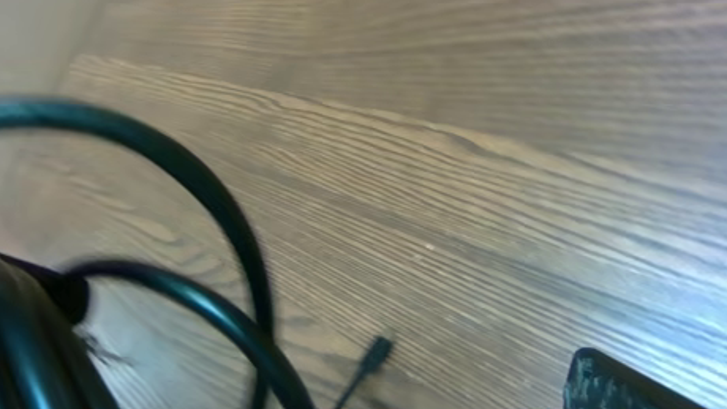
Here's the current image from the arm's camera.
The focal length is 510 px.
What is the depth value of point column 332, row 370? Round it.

35cm

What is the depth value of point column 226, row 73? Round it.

53cm

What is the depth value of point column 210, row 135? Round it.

51cm

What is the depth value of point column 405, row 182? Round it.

37cm

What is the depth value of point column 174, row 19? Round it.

64cm

